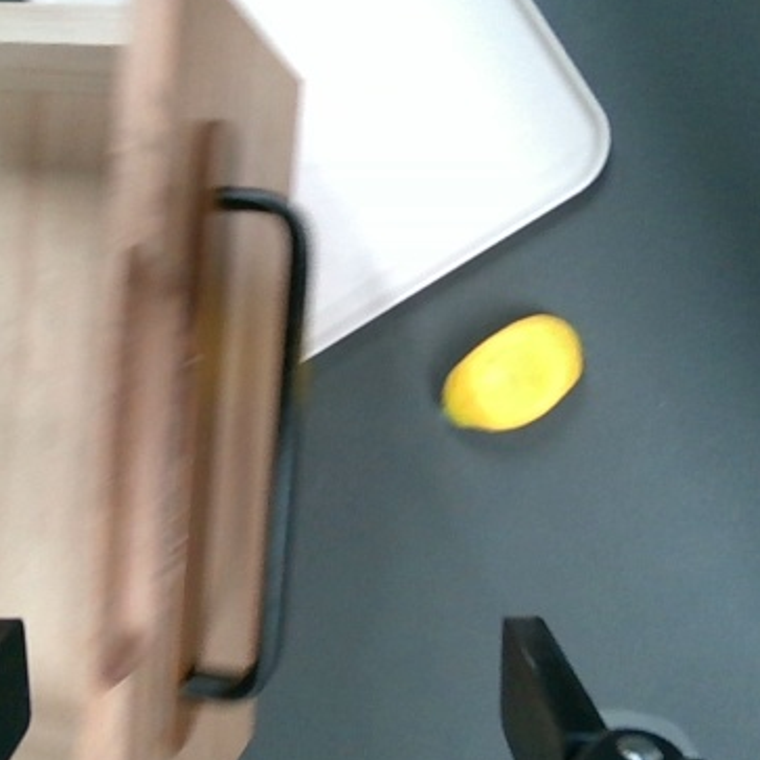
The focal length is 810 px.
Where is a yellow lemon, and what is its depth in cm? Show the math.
Location: (522, 369)
Edges: (449, 415), (578, 338)
Span in the image = sqrt((578 - 449)**2 + (415 - 338)**2) = 150 px
Actual span ~ 8.5 cm
Distance from the camera = focal length * actual span / span in the image = 810 * 8.5 / 150 = 45.9 cm
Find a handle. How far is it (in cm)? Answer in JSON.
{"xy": [220, 687], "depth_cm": 26.1}
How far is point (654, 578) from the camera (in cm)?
48.0
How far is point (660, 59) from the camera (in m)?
0.461
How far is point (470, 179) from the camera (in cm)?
49.0
